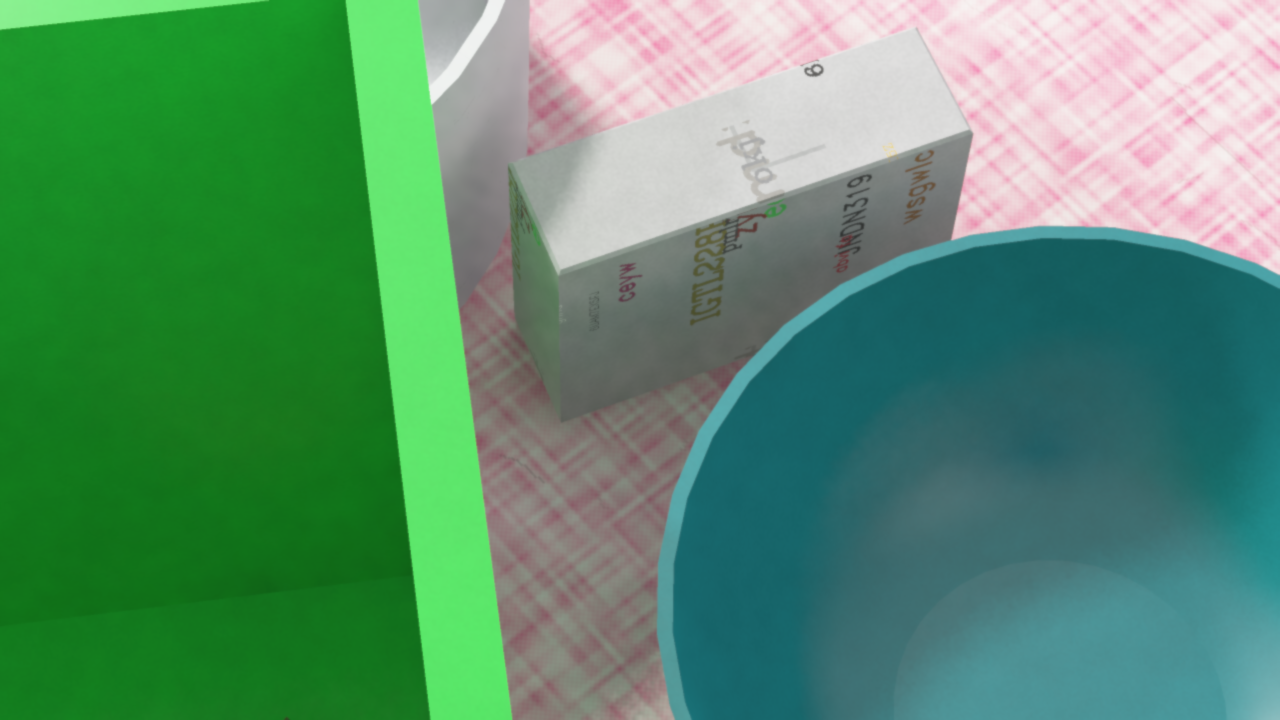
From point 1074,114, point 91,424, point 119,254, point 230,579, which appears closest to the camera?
point 119,254

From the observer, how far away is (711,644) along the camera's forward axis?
24.15 inches

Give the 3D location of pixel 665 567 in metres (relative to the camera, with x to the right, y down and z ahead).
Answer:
(0.005, 0.040, 0.596)

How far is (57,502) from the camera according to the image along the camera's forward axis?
23.70 inches

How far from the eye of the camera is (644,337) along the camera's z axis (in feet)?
2.155

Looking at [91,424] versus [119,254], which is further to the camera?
[91,424]

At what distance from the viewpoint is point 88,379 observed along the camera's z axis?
560mm

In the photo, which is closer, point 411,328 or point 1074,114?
point 411,328

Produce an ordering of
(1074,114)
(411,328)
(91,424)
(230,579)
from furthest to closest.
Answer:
(1074,114) > (230,579) > (91,424) > (411,328)

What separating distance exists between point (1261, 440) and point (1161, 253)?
0.048 meters

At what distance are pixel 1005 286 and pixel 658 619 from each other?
0.110 m

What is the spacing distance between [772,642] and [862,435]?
4.9cm

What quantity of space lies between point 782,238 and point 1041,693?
0.110 m

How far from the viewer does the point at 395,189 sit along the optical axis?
44.9cm

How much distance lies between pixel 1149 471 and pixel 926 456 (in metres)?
0.048

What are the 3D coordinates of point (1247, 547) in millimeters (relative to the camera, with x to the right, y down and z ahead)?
(129, 40, 652)

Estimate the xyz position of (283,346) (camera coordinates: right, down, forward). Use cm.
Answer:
(-6.5, -0.2, 55.9)

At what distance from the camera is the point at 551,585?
65.9 centimetres

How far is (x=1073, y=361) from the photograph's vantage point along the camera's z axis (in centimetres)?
65.3

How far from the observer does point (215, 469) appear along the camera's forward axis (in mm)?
599

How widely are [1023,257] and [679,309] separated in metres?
0.073

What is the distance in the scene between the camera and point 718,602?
2.033ft
